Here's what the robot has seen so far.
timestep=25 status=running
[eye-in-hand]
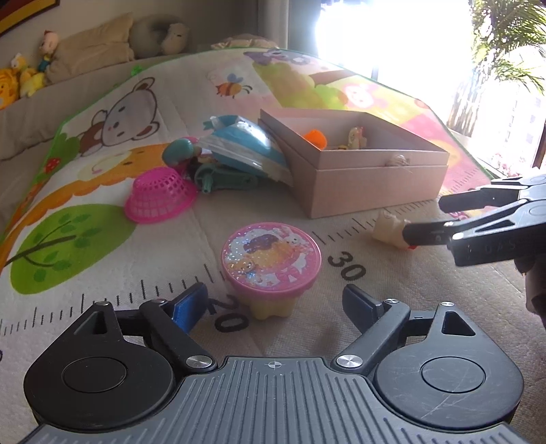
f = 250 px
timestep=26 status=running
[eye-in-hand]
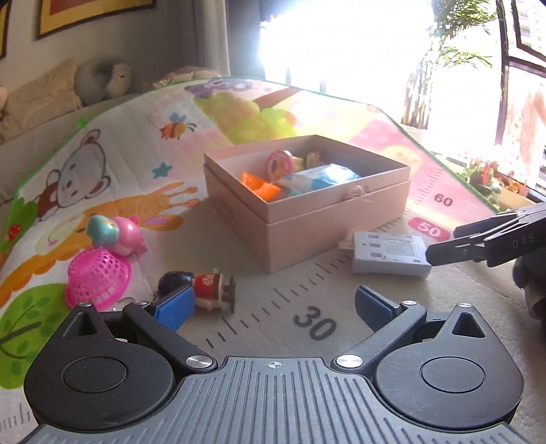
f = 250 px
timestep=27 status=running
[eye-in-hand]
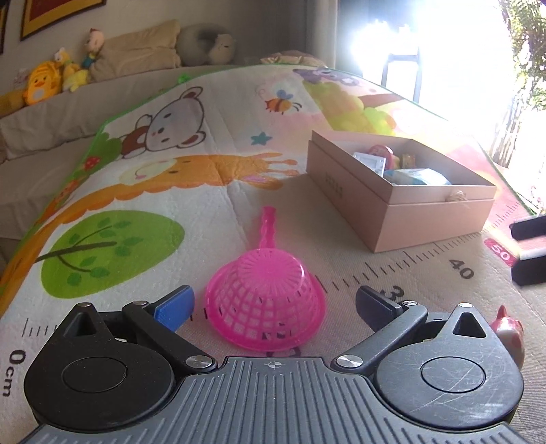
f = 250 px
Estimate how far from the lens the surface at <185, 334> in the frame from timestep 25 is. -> ~7.4 centimetres
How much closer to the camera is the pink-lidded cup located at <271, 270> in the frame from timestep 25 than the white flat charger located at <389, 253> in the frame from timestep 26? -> 8.5 centimetres
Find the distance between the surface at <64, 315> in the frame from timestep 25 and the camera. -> ~12.8 centimetres
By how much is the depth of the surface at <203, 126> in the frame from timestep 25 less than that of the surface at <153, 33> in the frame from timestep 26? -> 45.6 centimetres
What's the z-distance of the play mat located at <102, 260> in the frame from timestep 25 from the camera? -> ~17.9 centimetres
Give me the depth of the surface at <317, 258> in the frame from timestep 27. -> ~21.8 centimetres
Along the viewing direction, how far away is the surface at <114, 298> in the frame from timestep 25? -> ~14.9 centimetres
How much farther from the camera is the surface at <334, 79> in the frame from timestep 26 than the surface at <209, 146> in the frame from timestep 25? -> 213.3 centimetres
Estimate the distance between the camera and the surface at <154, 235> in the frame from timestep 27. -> ~23.1 centimetres
